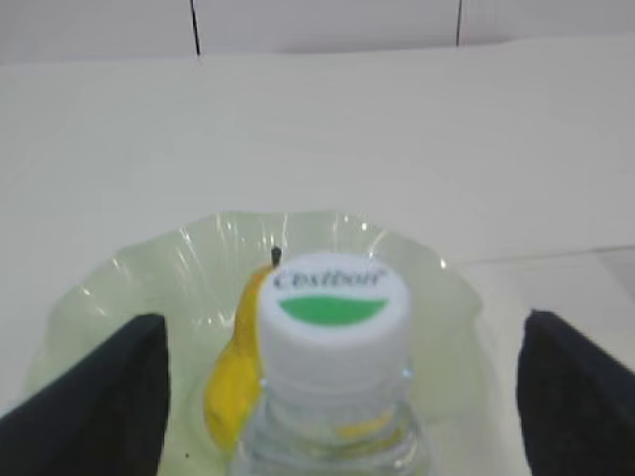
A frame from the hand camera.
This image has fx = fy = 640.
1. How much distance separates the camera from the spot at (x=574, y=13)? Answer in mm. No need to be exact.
980
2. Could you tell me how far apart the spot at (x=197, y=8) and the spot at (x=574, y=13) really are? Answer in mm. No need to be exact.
580
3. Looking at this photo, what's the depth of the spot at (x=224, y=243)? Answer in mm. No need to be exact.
401
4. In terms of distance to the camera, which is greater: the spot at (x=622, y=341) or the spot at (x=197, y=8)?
spot at (x=197, y=8)
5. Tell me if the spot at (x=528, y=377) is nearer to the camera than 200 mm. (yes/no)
yes
